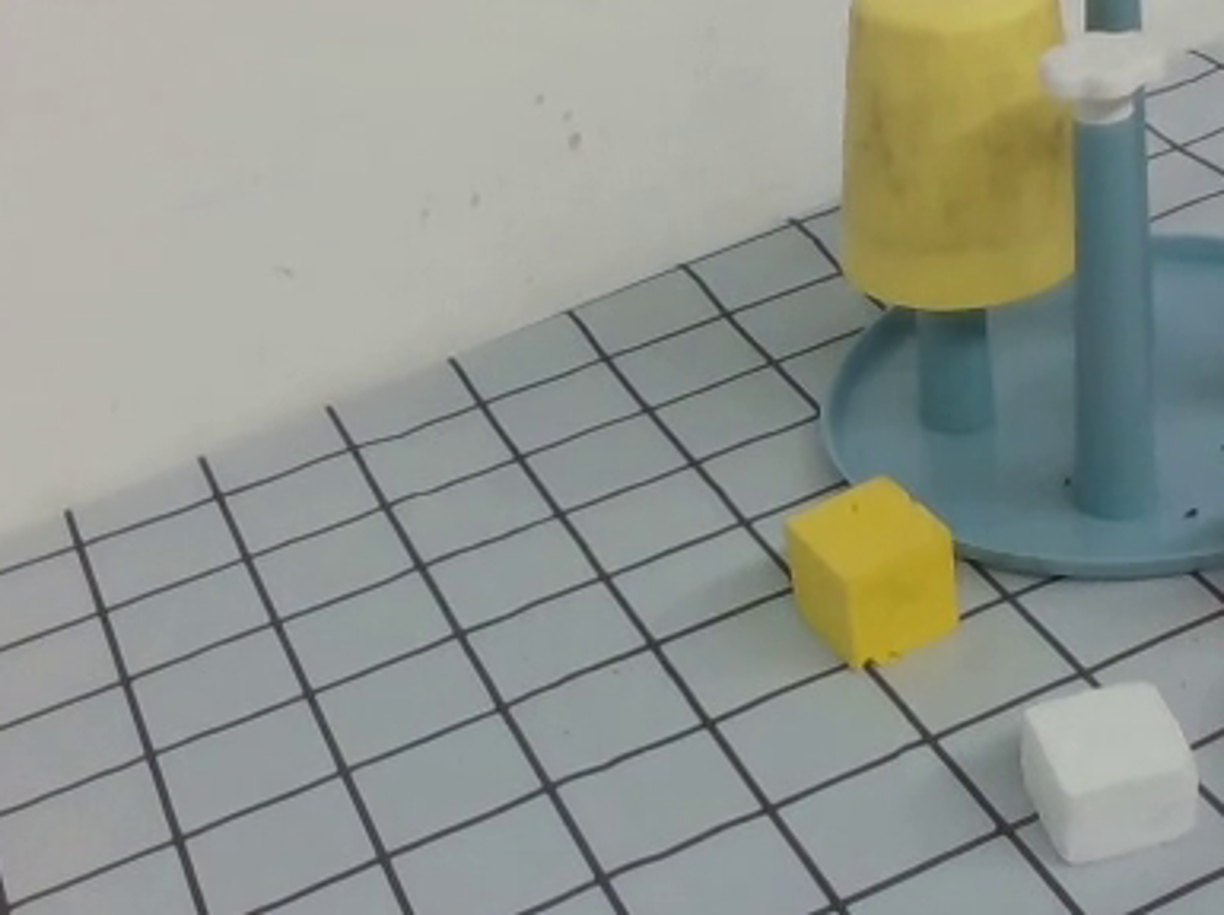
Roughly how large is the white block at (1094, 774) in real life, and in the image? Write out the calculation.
Physical size ≈ 3.9 cm
Opposite edges: (1032, 792), (1188, 748)
Apparent size = √((1188 - 1032)² + (792 - 748)²) = 162 px
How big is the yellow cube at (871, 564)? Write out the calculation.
Physical size ≈ 4.9 cm
Opposite edges: (840, 493), (910, 650)
Apparent size = √((910 - 840)² + (650 - 493)²) = 172 px
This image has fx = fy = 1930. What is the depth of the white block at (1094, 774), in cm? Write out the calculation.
Distance = focal length × physical size / apparent size = 1930 × 3.9 / 162 = 46.5 cm
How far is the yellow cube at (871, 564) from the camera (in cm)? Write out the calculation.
Distance = focal length × physical size / apparent size = 1930 × 4.9 / 172 = 55.0 cm
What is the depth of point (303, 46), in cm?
63.2
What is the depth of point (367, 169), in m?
0.67
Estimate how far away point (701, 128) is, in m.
0.72
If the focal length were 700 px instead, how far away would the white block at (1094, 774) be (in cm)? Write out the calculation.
Distance = focal length × physical size / apparent size = 700 × 3.9 / 162 = 16.9 cm
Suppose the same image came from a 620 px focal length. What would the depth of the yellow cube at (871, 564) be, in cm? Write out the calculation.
Distance = focal length × physical size / apparent size = 620 × 4.9 / 172 = 17.7 cm
